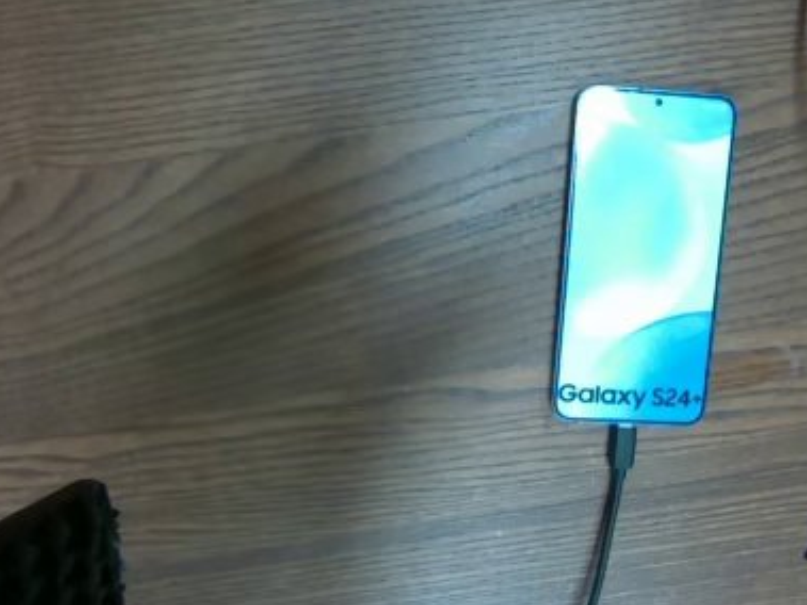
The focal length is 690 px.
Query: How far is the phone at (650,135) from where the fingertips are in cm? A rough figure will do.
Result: 26
